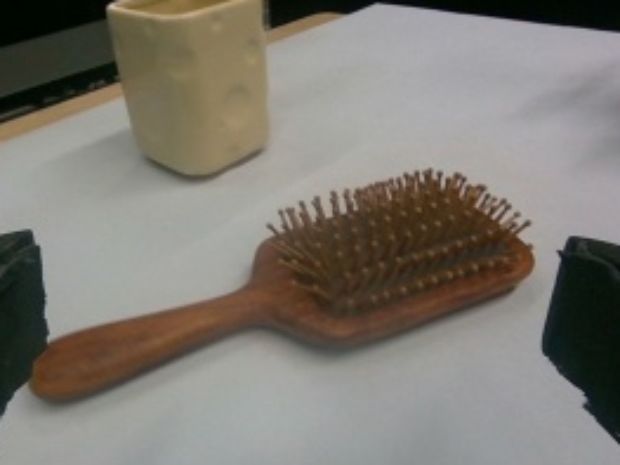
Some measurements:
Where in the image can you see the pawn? Not in view.
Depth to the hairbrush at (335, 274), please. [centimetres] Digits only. 23.7
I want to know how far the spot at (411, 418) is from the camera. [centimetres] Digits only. 20.8
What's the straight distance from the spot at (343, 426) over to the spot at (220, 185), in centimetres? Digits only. 19.8
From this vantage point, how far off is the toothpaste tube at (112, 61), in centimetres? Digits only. No toothpaste tube in view.
